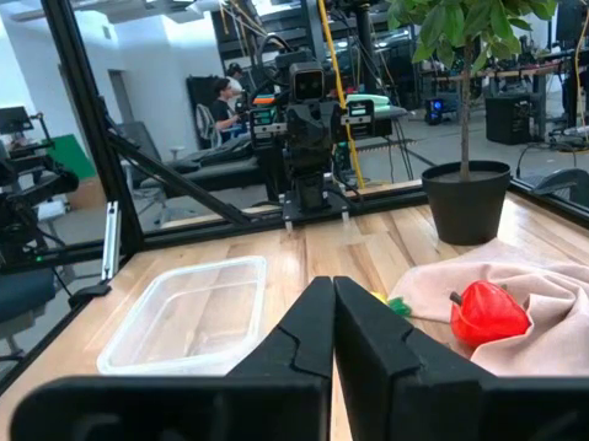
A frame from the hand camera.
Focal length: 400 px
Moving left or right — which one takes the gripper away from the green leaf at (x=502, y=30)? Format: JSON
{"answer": "left"}
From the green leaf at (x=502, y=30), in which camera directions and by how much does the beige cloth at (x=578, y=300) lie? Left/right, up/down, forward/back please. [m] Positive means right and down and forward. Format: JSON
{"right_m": 0.029, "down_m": 0.279, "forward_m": -0.076}
